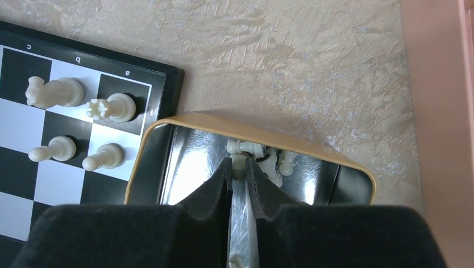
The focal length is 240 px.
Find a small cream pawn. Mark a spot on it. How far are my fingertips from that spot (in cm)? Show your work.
Where the fingertips would meet: at (238, 162), depth ≈ 15.0 cm
Small cream pawn: at (107, 158), depth ≈ 14.7 cm
Ahead = object depth - fingertip depth = 14.7 - 15.0 = -0.3 cm
Right of the fingertips ≈ -8.0 cm
Down from the fingertips ≈ -0.2 cm
Total distance = sqrt(ahead^2 + right^2 + down^2) = sqrt((-0.3)^2 + (-8.0)^2 + (-0.2)^2) = 8.0 cm
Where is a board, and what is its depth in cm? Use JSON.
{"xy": [46, 183], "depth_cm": 16.0}
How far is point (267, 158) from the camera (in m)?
0.155
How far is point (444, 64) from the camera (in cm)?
12.4
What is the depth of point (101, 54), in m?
0.146
